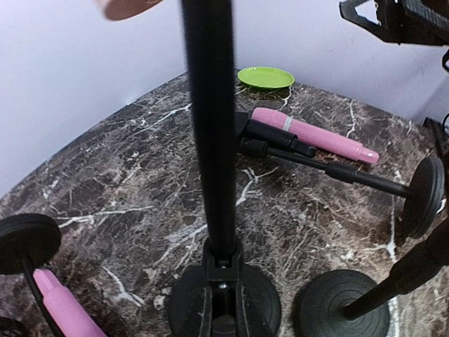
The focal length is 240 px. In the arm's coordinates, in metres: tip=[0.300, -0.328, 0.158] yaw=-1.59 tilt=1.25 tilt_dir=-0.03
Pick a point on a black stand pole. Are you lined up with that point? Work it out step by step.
Black stand pole: pixel (223, 298)
Spot straight below the gripper: (224, 298)
Gap right in the image ≈ -0.001 m
Gap up in the image ≈ 0.000 m
Image right, in the arm's axes = (cos(yaw), sin(yaw)) = (cos(-1.59), sin(-1.59)) = (-0.019, -1.000)
Image up, in the arm's axes = (-sin(yaw), cos(yaw)) = (1.000, -0.019)
Move = gap right · image right + gap up · image up = -0.001 · (-0.019, -1.000) + 0.000 · (1.000, -0.019) = (0.000, 0.001) m
Goal = tip + move = (0.300, -0.328) + (0.000, 0.001) = (0.300, -0.327) m
Length of the move = √(0.000² + 0.001²) = 0.001 m
Lined up (within 0.02 m)? 0.001 < 0.02, so yes
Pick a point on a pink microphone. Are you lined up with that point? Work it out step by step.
Pink microphone: pixel (325, 140)
Spot straight below the gripper: (224, 298)
Gap right in the image ≈ 0.176 m
Gap up in the image ≈ 0.277 m
Image right, in the arm's axes = (cos(yaw), sin(yaw)) = (cos(-1.59), sin(-1.59)) = (-0.019, -1.000)
Image up, in the arm's axes = (-sin(yaw), cos(yaw)) = (1.000, -0.019)
Move = gap right · image right + gap up · image up = 0.176 · (-0.019, -1.000) + 0.277 · (1.000, -0.019) = (0.274, -0.181) m
Goal = tip + move = (0.300, -0.328) + (0.274, -0.181) = (0.574, -0.509) m
Length of the move = √(0.274² + (-0.181)²) = 0.328 m
Lined up (within 0.02 m)? 0.328 ≥ 0.02, so no
